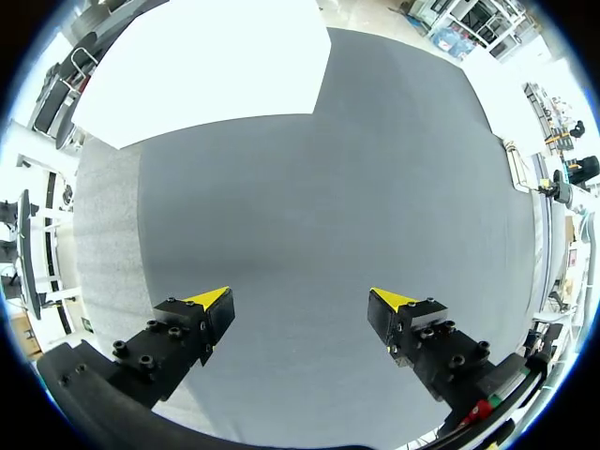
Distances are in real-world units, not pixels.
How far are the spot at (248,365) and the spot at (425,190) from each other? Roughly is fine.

~41 cm

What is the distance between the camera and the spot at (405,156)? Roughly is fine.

~29 cm

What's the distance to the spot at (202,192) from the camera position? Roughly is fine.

~26 cm

